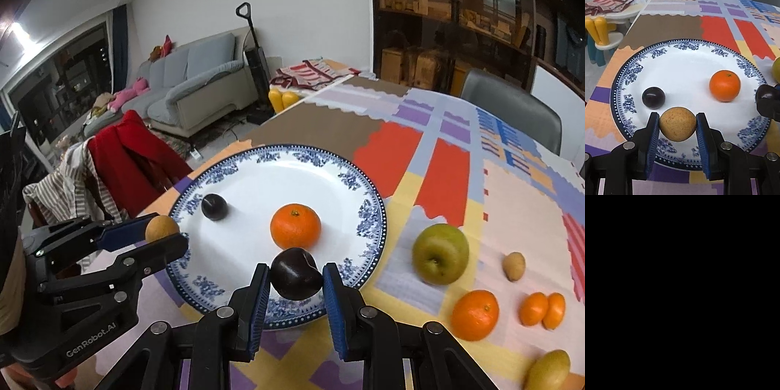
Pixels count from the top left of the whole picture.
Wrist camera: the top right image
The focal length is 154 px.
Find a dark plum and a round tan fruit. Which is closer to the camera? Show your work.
Dark plum: pixel (654, 97), depth ≈ 17.2 cm
Round tan fruit: pixel (677, 127), depth ≈ 10.0 cm
Compare the depths: 10.0 < 17.2
Closer: round tan fruit
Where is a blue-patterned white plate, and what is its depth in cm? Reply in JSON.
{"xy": [687, 58], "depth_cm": 25.1}
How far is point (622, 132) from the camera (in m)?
0.15
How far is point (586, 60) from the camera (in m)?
1.40
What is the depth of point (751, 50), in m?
0.28
